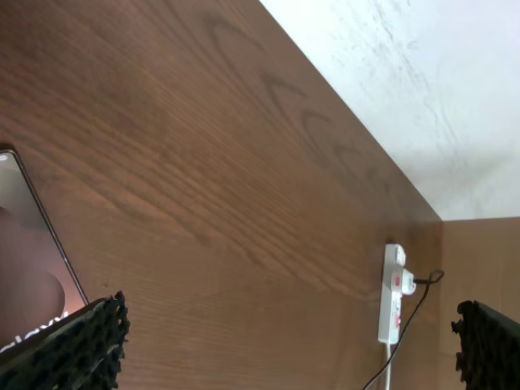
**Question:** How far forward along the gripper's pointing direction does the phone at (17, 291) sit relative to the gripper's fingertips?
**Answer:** around 4.8 inches

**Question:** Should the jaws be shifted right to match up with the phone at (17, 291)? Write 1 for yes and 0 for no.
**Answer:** 0

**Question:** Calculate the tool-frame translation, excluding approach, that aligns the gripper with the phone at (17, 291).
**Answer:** left: 7.9 inches, down: 3.9 inches

